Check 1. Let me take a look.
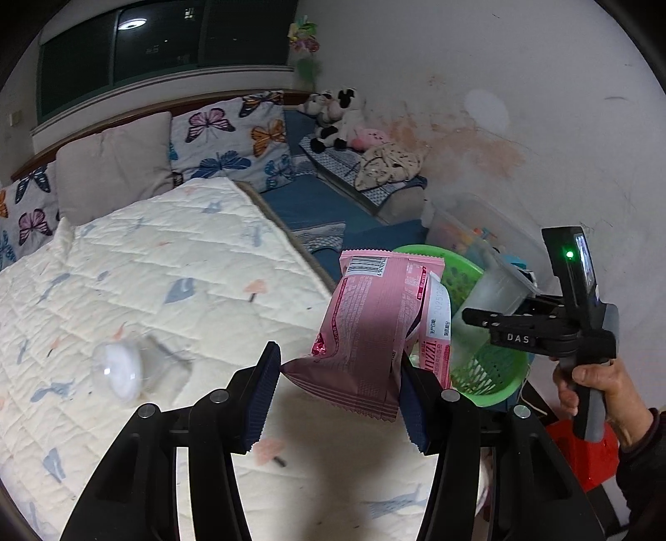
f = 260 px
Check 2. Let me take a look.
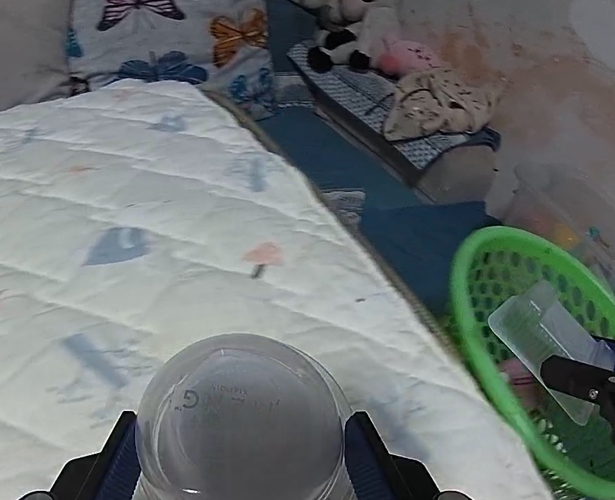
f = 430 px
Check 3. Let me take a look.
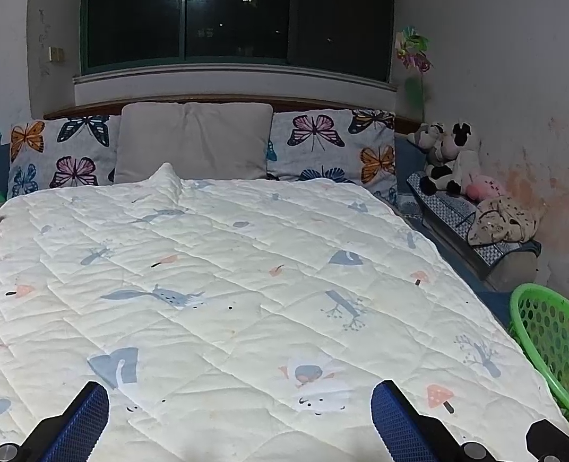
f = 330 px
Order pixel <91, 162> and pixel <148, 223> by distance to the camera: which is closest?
pixel <148, 223>
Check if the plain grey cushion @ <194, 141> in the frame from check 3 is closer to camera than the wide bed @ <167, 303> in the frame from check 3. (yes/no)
no
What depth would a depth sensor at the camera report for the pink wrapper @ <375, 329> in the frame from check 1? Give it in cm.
11.4 centimetres
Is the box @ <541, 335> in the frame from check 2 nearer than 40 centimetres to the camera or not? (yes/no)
yes
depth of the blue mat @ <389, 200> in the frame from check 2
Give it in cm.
99.9 centimetres
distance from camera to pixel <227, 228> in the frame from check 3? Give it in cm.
44.4 centimetres
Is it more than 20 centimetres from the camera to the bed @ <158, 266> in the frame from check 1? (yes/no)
yes
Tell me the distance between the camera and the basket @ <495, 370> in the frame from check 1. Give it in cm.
31.9 centimetres
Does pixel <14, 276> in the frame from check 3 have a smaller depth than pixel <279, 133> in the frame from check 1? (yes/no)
yes
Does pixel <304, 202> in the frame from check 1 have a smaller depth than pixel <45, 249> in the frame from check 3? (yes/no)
no
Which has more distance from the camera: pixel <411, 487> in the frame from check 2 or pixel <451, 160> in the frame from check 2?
pixel <451, 160> in the frame from check 2
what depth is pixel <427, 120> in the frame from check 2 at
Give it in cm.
95.0 centimetres
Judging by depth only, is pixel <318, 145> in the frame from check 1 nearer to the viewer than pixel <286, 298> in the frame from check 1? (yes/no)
no
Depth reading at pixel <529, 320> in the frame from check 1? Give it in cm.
16.9 centimetres
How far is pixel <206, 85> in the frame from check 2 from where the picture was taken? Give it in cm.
107.3 centimetres
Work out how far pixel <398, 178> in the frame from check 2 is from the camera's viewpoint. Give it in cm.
109.8 centimetres
